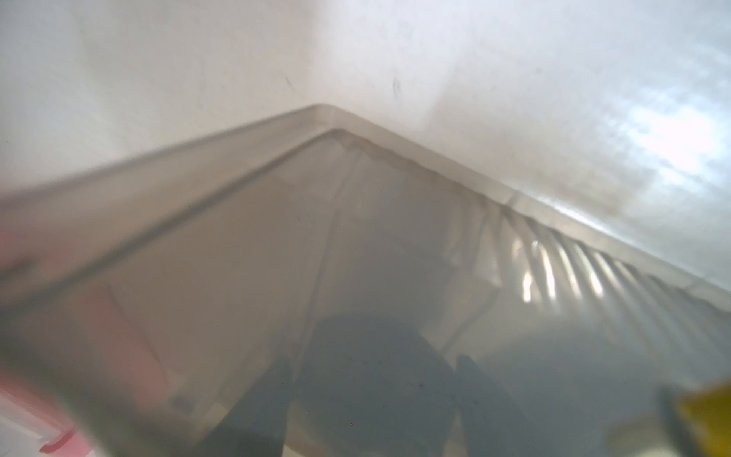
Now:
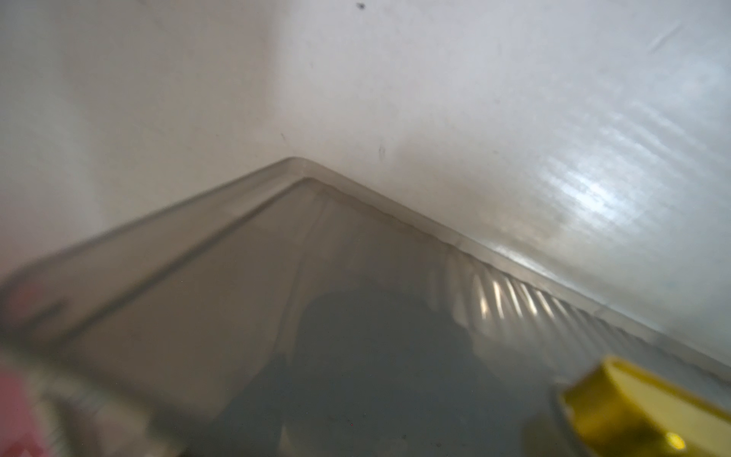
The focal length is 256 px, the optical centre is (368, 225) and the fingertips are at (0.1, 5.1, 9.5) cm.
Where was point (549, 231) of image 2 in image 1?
[628, 189]
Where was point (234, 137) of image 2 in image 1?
[241, 88]
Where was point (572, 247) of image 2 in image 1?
[659, 208]
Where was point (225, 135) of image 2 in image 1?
[231, 86]
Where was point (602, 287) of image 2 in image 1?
[701, 255]
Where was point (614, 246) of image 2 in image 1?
[716, 207]
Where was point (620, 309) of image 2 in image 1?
[722, 283]
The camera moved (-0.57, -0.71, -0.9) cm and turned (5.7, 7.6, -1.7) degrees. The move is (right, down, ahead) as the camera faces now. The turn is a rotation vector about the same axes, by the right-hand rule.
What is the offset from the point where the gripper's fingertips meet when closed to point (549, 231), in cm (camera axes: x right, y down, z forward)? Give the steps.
Match in image 1: (628, 189)
Lens distortion: small, but non-square pixels can throw off triangulation
Estimated depth: about 7.9 cm
Right of the camera = (x - centre x) * depth / focal length = (549 - 368) * 7.9 / 256 = 5.6 cm
Down from the camera = (y - centre y) * depth / focal length = (231 - 225) * 7.9 / 256 = 0.2 cm
From the fingertips = (right, down, depth) - fingertips = (5.6, 0.2, 7.9) - (0.1, 5.1, 9.5) = (5.5, -4.9, -1.6) cm
Between the fingers? no
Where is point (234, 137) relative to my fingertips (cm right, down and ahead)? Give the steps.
Match in image 1: (241, 88)
Lens distortion: small
Without the rotation = (241, 88) rotated by (-5.7, -7.6, 1.7) degrees = (207, 106)
Shift in y = 106 - 137 = -31 px
Pixels from centre = 106 - 225 = -119 px
Depth = (focal length * move down - pixels from centre * move ahead) / shift = (256 * (-0.71) - (-119) * (-0.9)) / (-31) = (-181.76 - 107.1) / (-31) = -288.86 / (-31) = 9.3 cm
Right of the camera: about -4.9 cm
Down from the camera: about -3.0 cm
From the fingertips = (right, down, depth) - fingertips = (-4.9, -3.0, 9.3) - (0.1, 5.1, 9.5) = (-5.0, -8.1, -0.2) cm
Between the fingers? no
